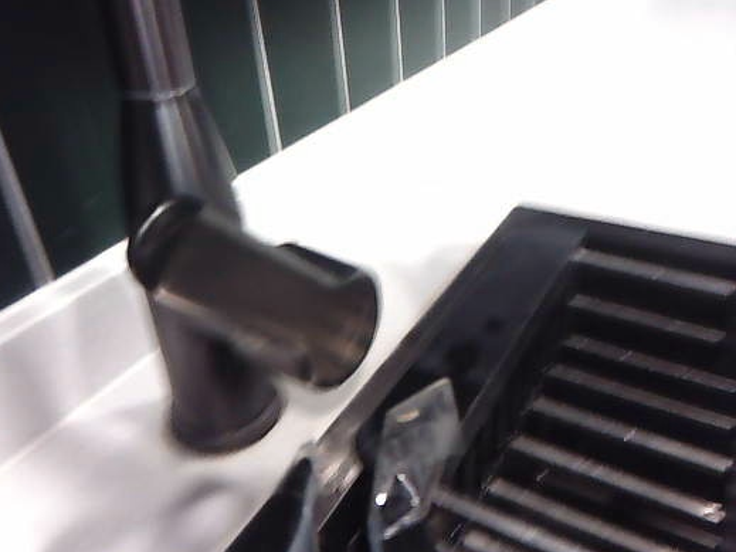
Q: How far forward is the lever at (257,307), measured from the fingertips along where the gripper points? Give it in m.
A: 0.070 m
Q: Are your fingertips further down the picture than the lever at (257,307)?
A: Yes
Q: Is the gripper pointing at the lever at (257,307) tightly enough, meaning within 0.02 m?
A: No
